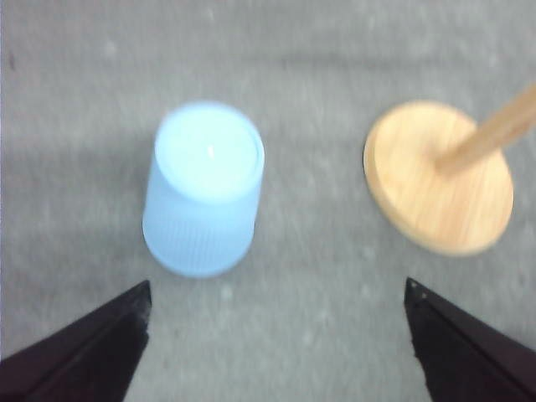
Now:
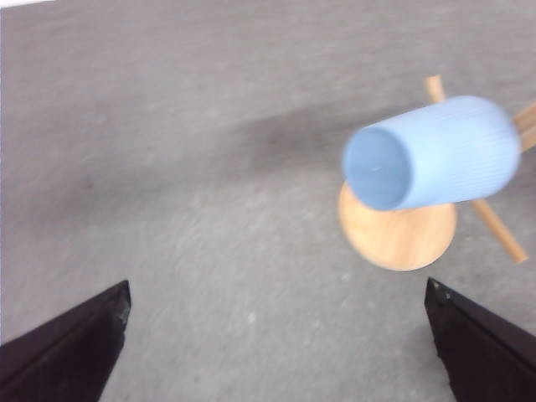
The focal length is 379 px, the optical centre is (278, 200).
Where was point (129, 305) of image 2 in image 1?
on the gripper
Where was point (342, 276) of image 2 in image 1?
[365, 251]
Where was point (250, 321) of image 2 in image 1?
[225, 297]
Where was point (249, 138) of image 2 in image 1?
[250, 55]
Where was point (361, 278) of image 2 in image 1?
[390, 257]
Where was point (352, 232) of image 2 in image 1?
[382, 191]
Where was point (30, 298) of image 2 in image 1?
out of view
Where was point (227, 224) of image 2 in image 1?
hidden
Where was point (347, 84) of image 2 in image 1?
[379, 20]
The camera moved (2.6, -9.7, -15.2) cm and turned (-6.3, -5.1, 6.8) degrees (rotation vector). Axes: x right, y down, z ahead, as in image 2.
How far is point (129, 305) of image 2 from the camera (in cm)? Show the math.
In image 1: it moves with the camera, so can't triangulate
Depth by eye ≈ 10.8 cm
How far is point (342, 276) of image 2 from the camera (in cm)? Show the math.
In image 1: (365, 251)
Lens distortion: small
Without the rotation = (365, 251) rotated by (6.3, 5.1, -6.8) degrees = (404, 197)
Shift in y = 197 - 276 = -79 px
Pixels from centre = 197 - 200 = -3 px
Depth = (focal length × move down - pixels from centre × move ahead) / shift = (379 × (-9.7) - (-3) × (-15.2)) / (-79) = (-3676.3 - 45.6) / (-79) = -3721.9 / (-79) = 47.1 cm
